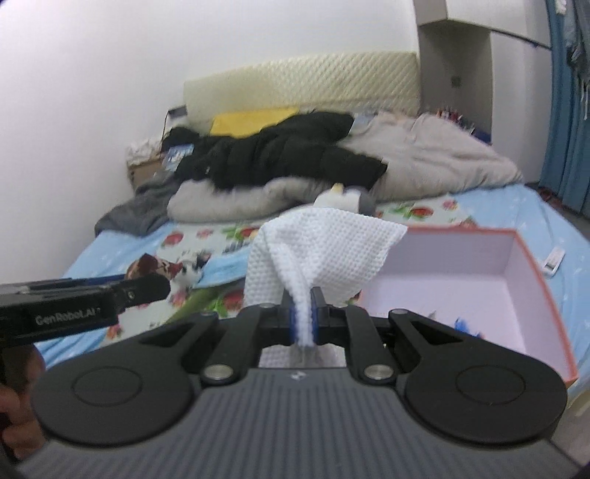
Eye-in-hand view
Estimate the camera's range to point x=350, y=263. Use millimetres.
Roughly 161 millimetres from the viewpoint.
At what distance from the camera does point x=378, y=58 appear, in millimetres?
Somewhere near 1702 millimetres.
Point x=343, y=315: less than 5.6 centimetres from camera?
no
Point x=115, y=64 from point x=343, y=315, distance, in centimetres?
Close to 230.8 centimetres.
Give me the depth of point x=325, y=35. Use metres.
Its depth is about 1.695 metres.
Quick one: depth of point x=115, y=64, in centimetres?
It's about 143.1 centimetres away.
